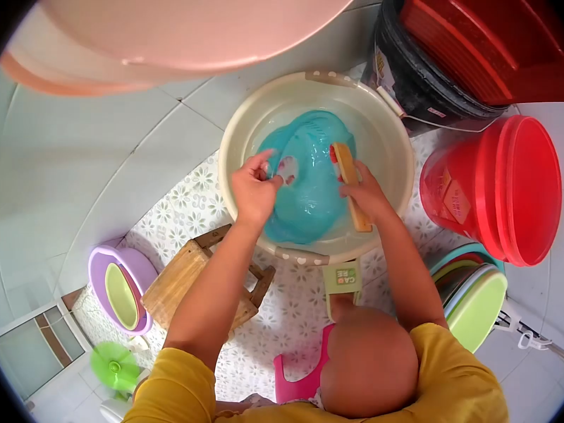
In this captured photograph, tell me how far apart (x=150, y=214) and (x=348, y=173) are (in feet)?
2.191

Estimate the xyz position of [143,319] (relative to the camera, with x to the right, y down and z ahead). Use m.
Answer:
(-0.485, 0.369, 0.567)

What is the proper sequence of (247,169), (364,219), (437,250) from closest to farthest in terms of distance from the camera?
1. (247,169)
2. (364,219)
3. (437,250)

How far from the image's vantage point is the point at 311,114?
361 mm

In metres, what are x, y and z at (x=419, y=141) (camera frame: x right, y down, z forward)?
(0.428, -0.221, 0.554)

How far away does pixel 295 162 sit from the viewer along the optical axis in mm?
549

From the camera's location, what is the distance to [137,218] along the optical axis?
0.682 m

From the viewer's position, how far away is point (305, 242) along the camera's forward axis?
1.527 ft

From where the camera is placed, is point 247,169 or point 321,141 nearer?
point 247,169

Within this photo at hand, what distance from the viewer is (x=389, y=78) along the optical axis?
33.5 centimetres

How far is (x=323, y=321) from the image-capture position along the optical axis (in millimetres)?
644

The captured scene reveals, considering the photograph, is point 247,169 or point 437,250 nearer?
point 247,169

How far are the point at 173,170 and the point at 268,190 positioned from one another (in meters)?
0.494

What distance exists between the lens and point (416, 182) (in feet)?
1.894

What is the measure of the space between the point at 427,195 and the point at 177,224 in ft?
2.612

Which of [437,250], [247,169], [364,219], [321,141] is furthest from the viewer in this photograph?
[437,250]

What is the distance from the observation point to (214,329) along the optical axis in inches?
9.79

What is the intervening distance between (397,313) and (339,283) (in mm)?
243

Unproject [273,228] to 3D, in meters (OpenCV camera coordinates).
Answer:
(-0.015, 0.030, 0.391)

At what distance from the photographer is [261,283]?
20.03 inches

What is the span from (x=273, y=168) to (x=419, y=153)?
0.499 m

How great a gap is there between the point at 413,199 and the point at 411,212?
4.0 centimetres
